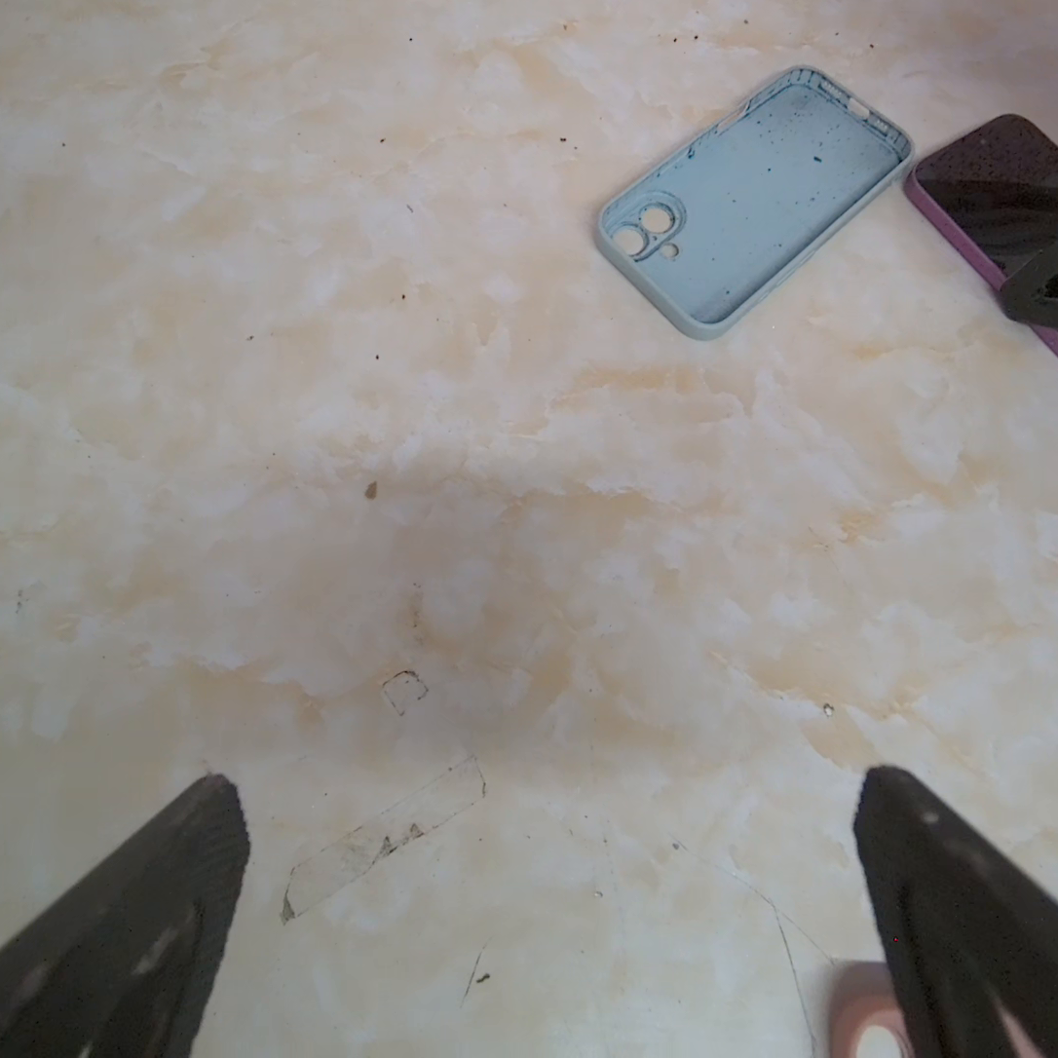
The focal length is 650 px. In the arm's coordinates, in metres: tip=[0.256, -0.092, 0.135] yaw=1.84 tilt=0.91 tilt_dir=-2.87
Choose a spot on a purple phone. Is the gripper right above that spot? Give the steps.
Purple phone: at (998, 187)
Going straight down, the gripper lands at: (541, 800)
Error right in the picture ≈ 0.208 m
Error up in the picture ≈ 0.228 m
Picture right, in the arm's axes = (cos(yaw), sin(yaw)) = (cos(1.84), sin(1.84)) = (-0.266, 0.964)
Picture up, in the arm's axes = (-sin(yaw), cos(yaw)) = (-0.964, -0.266)
Move = error right × picture right + error up × picture up = 0.208 × (-0.266, 0.964) + 0.228 × (-0.964, -0.266) = (-0.275, 0.140) m
Goal = tip + move = (0.256, -0.092) + (-0.275, 0.140) = (-0.019, 0.048) m
Length of the move = √((-0.275)² + 0.140²) = 0.309 m
Lined up (within 0.02 m)? 0.309 ≥ 0.02, so no
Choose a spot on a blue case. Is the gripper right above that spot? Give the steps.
Blue case: at (758, 191)
Going straight down, the gripper lands at: (541, 800)
Error right in the picture ≈ 0.101 m
Error up in the picture ≈ 0.232 m
Picture right, in the arm's axes = (cos(yaw), sin(yaw)) = (cos(1.84), sin(1.84)) = (-0.266, 0.964)
Picture up, in the arm's axes = (-sin(yaw), cos(yaw)) = (-0.964, -0.266)
Move = error right × picture right + error up × picture up = 0.101 × (-0.266, 0.964) + 0.232 × (-0.964, -0.266) = (-0.251, 0.036) m
Goal = tip + move = (0.256, -0.092) + (-0.251, 0.036) = (0.005, -0.056) m
Length of the move = √((-0.251)² + 0.036²) = 0.254 m
Lined up (within 0.02 m)? 0.254 ≥ 0.02, so no
